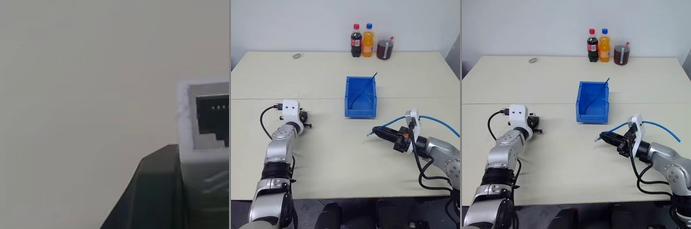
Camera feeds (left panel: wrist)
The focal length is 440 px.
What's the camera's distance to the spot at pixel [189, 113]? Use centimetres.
roughly 7.4 cm
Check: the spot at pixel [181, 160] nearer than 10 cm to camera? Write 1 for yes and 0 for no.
1
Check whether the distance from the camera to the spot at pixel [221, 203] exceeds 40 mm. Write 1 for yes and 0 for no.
1
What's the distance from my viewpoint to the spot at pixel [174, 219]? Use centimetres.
roughly 6.5 cm
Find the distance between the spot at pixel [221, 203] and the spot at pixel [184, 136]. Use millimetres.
roughly 16 mm
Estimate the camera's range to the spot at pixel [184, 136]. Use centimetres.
roughly 7.3 cm
